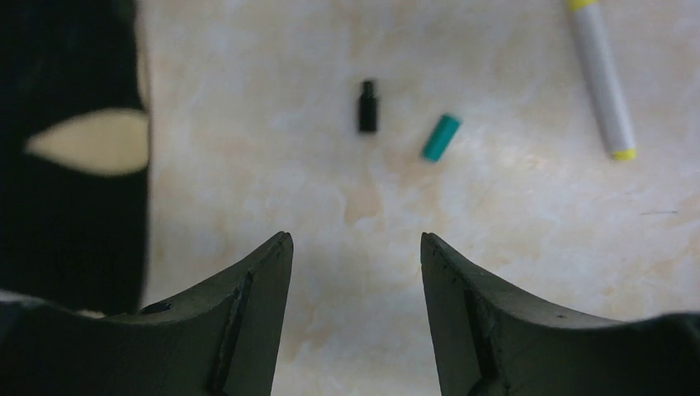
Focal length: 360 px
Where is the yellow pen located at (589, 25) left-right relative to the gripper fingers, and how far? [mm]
136 mm to the right

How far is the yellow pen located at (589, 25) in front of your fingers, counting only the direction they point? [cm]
12.9 cm

